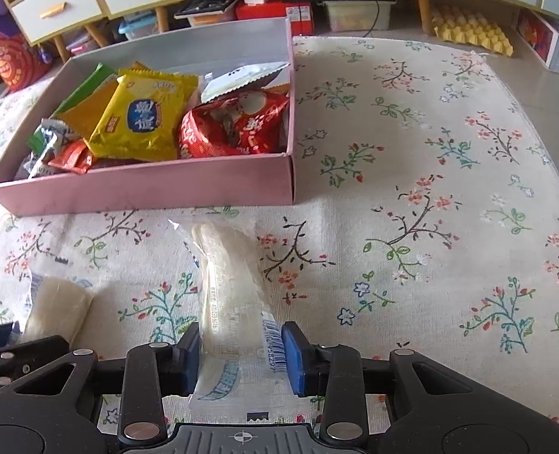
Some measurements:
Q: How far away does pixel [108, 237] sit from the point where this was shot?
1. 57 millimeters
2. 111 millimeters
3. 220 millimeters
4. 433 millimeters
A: 3.
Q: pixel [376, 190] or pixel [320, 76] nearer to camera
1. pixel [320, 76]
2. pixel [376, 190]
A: 2.
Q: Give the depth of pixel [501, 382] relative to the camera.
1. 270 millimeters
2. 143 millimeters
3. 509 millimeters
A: 2.
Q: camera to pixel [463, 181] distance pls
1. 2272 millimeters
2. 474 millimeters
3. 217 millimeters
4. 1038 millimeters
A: 3.
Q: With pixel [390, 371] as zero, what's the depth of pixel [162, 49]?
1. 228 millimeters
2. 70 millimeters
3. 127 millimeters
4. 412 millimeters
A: 1.
